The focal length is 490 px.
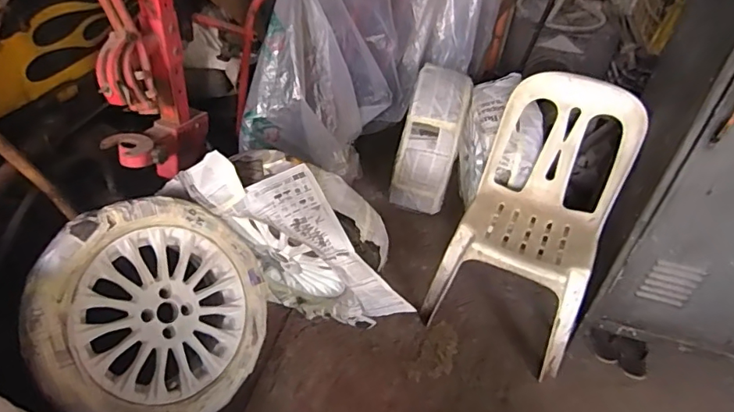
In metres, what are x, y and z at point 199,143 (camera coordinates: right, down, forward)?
(-0.568, -0.213, 1.657)

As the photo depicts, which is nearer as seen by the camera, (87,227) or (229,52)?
(87,227)

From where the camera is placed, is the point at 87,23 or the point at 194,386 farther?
the point at 87,23

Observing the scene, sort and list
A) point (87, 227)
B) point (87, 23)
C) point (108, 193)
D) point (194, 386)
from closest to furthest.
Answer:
point (87, 227) → point (194, 386) → point (87, 23) → point (108, 193)

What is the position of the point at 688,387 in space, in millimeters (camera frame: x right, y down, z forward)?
(1111, 629, 1730)

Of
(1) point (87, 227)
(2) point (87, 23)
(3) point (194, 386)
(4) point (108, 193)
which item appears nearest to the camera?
(1) point (87, 227)

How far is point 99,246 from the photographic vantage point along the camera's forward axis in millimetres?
1174

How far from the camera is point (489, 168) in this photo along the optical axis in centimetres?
173.8

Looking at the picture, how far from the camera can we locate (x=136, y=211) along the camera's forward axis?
4.102ft

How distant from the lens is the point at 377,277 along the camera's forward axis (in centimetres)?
133.4

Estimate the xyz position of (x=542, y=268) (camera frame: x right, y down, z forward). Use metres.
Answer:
(0.510, 0.184, 1.451)

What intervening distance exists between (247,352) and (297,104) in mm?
872

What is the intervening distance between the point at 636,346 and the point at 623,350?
47 millimetres

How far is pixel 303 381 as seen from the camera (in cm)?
153.6

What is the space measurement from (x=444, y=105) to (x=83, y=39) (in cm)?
123.9

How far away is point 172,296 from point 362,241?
21.02 inches

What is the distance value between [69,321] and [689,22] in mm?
1871

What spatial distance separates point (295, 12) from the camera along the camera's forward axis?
173.0 centimetres

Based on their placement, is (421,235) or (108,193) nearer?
(108,193)

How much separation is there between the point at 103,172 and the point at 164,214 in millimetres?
483

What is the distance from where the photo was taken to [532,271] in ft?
4.703

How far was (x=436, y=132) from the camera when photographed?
6.218ft

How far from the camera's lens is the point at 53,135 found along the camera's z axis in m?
1.301
